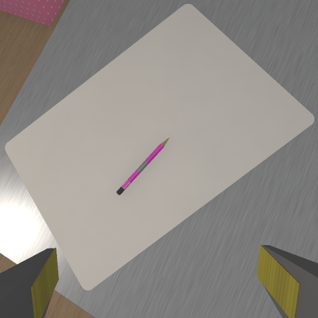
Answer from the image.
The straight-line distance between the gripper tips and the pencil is 25 cm.
